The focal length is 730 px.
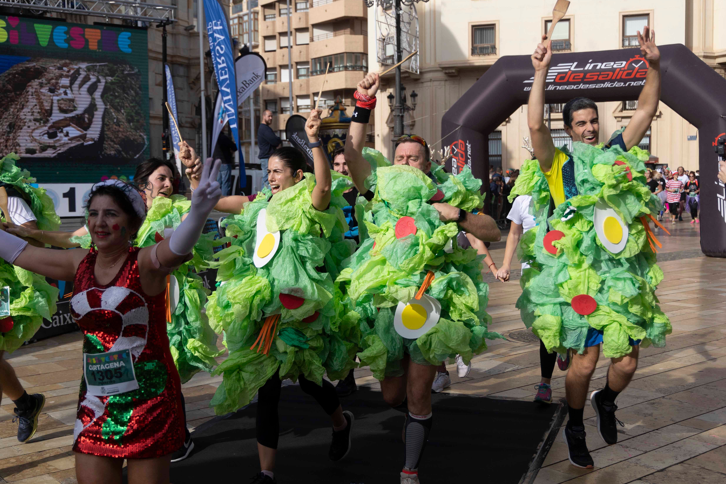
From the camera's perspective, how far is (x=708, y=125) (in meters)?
12.5

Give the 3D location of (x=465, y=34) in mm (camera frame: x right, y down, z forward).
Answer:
(4568, -9280, 32478)

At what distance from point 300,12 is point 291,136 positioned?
37462 mm

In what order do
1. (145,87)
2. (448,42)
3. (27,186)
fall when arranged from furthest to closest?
(448,42)
(145,87)
(27,186)

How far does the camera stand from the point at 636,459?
3952 mm

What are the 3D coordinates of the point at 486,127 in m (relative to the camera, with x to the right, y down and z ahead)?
(2.36, -2.20, 13.95)

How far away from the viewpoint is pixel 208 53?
104 ft

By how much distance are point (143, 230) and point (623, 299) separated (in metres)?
2.61

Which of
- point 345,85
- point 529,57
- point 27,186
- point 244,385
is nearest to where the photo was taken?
point 244,385

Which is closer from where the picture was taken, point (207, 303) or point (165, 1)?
point (207, 303)

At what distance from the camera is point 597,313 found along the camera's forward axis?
3.68 metres

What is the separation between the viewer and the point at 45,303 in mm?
4111

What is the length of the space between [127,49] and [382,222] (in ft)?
48.3

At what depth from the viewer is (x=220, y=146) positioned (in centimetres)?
1110

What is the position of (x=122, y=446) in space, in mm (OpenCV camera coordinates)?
(-808, 687, 2460)

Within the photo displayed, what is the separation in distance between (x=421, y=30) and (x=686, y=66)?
71.8 feet

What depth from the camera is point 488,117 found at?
13.8 m

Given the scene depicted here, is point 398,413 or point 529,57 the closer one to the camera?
point 398,413

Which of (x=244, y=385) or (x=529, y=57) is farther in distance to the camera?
(x=529, y=57)

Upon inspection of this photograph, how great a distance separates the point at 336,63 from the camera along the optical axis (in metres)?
46.3

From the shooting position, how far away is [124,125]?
56.1 feet

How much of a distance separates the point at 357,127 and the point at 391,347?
1116mm

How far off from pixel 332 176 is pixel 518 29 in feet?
99.4
